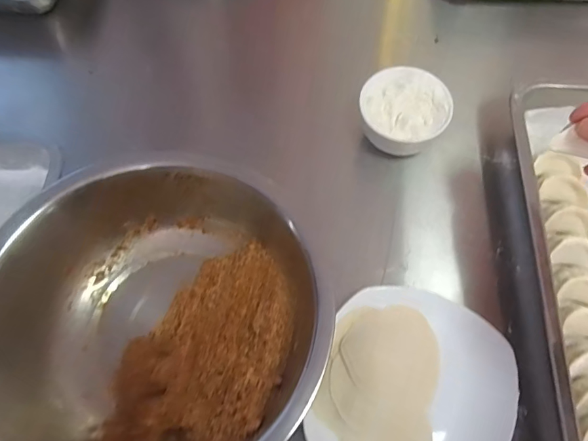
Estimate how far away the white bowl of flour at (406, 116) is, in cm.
47.3
